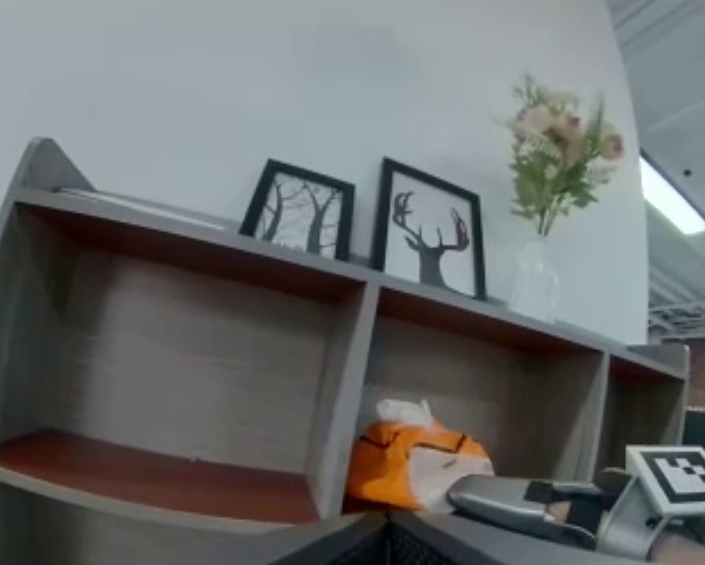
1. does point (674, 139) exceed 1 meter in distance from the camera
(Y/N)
Y.
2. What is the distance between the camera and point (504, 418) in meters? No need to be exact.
0.43 meters.
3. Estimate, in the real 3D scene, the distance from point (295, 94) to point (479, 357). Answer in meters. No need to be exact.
0.45 meters.
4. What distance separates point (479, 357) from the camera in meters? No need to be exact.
0.44 meters.
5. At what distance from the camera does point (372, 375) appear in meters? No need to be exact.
0.41 meters.
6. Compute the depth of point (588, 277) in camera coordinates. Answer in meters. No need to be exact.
0.54 meters.
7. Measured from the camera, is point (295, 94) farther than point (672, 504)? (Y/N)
Y.
